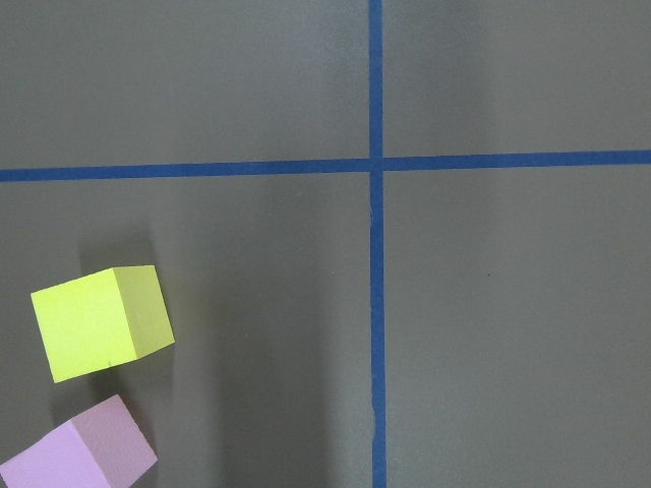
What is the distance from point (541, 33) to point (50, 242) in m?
0.411

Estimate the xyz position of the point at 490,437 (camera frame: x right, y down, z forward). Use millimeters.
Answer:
(120, 143, 342)

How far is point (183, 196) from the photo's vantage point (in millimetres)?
367

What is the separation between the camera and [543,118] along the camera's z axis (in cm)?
34.2

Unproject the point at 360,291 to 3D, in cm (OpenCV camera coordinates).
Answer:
(2.6, 3.7, 35.2)

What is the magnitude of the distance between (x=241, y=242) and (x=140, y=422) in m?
0.162

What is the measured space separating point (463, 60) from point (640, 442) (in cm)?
30.4

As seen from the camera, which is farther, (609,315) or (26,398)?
(26,398)

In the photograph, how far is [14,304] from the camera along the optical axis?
1.241ft

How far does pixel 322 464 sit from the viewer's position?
35.2cm

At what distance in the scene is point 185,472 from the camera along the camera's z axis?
36.2cm

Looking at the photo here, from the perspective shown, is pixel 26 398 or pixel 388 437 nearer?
pixel 388 437

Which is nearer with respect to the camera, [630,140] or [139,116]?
[630,140]

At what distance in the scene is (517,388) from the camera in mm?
340

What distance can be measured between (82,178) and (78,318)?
0.410ft

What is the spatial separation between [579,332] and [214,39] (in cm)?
35.2

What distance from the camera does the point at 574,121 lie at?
13.37 inches

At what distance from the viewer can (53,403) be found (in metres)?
0.373

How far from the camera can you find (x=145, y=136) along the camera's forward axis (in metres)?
0.370

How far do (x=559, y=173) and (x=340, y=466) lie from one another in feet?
0.886

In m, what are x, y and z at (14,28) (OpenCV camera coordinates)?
(-0.255, -0.175, 0.382)
